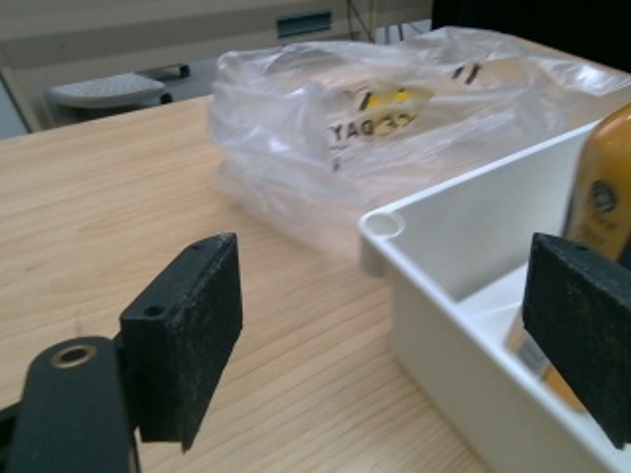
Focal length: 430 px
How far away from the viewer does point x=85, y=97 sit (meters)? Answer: 1.715 m.
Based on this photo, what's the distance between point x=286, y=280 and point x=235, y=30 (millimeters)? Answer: 1345 mm.
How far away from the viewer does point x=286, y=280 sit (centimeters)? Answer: 26.8 cm.
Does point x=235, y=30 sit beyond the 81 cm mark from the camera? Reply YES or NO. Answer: YES.
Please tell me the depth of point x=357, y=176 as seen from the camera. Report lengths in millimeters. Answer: 205 mm.
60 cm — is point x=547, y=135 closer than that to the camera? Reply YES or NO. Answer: YES.
